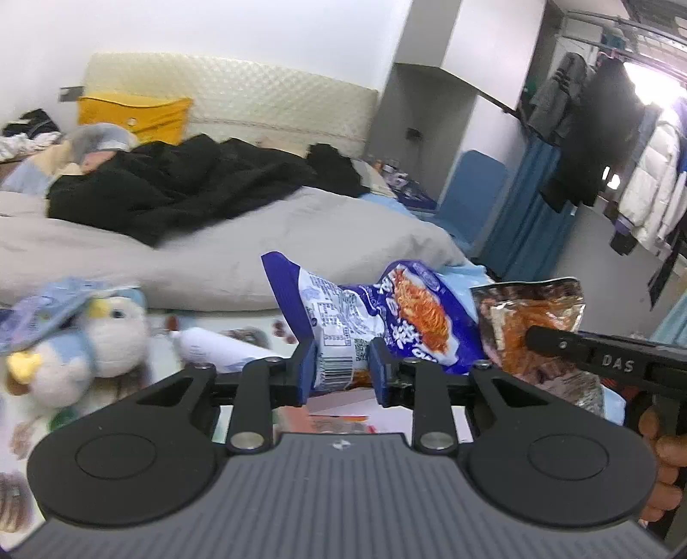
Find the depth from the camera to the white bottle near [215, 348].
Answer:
about 45.0 centimeters
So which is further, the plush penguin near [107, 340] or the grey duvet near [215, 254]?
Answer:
the grey duvet
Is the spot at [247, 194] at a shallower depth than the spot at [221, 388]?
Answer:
no
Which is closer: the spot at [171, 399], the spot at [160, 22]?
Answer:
the spot at [171, 399]
